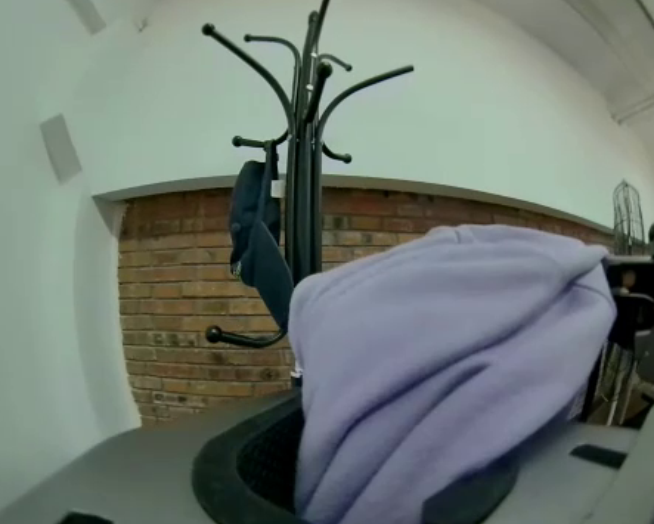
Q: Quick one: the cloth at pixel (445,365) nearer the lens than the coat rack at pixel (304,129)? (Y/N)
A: Y
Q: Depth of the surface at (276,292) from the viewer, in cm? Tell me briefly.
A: The surface at (276,292) lies at roughly 29.3 centimetres from the camera.
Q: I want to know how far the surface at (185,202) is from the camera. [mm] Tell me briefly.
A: Relative to the camera, the surface at (185,202) sits at a depth of 746 millimetres.
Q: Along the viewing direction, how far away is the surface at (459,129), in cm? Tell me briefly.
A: Relative to the camera, the surface at (459,129) sits at a depth of 69.3 centimetres.
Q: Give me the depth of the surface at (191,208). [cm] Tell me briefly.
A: The surface at (191,208) has a depth from the camera of 74.5 centimetres.
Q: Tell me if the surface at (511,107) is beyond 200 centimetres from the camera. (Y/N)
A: N
